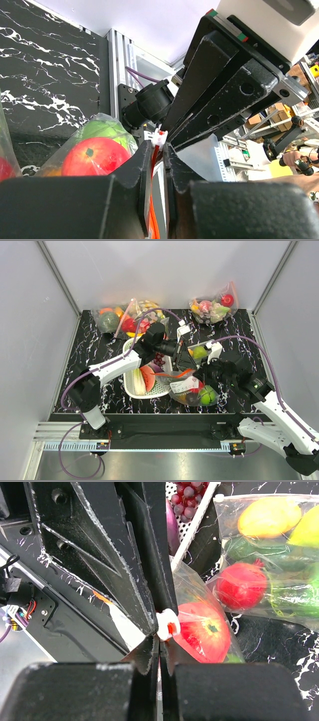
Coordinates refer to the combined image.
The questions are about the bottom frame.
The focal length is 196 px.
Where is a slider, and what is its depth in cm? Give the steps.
Position in the image: (167, 624)
Edges: (162, 611), (171, 637)
Span in pixels = √((171 − 162)² + (637 − 611)²) = 28 px
Real span ≈ 1.5 cm
Depth = focal length × real span ÷ span in pixels = 196 × 1.5 ÷ 28 = 10.5 cm
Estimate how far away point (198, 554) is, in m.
0.390
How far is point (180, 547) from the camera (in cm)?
30.9
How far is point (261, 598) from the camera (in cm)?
27.2
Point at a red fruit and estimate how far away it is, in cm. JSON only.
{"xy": [204, 631], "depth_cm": 18.7}
